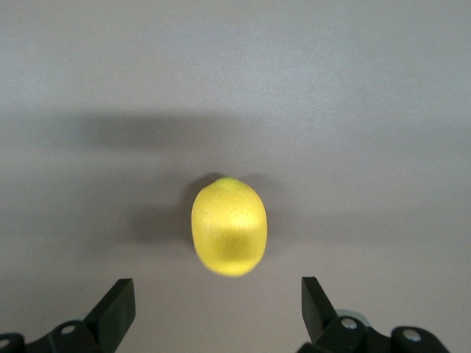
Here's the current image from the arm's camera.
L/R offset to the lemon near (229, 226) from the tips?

right: 0.2 inches

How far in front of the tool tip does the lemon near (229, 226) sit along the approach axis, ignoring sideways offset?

1.4 inches

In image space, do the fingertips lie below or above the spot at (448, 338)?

above

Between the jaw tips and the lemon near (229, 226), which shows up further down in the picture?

the jaw tips

